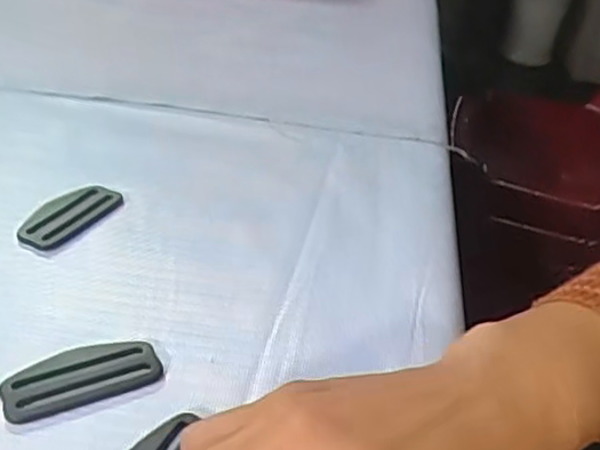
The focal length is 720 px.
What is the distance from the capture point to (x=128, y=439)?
0.26 metres

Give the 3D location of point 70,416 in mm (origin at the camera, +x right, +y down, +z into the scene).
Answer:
(-86, 71, 271)

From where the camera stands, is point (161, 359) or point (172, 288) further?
point (172, 288)

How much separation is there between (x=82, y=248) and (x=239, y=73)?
28.4 cm

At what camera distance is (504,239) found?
0.95 m

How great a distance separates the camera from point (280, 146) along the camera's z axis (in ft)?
1.52

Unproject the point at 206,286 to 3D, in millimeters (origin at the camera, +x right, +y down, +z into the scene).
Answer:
(-44, 29, 340)

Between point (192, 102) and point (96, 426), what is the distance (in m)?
0.28

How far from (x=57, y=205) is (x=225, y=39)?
12.05 inches

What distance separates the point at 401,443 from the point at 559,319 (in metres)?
0.09

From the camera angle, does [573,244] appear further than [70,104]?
Yes

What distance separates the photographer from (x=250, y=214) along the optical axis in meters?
0.40

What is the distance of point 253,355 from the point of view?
0.30 m

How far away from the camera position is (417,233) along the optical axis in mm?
403

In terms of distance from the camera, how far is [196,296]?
333 mm

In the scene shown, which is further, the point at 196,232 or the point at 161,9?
the point at 161,9

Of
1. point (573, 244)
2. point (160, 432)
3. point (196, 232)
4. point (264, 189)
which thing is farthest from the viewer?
point (573, 244)

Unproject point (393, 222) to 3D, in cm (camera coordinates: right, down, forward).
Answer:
(5.4, -0.2, 41.1)

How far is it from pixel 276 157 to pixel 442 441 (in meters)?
0.29

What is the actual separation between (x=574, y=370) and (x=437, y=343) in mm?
106

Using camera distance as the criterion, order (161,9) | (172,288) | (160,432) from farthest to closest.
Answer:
(161,9), (172,288), (160,432)

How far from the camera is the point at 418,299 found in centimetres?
34.9

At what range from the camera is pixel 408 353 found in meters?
0.32
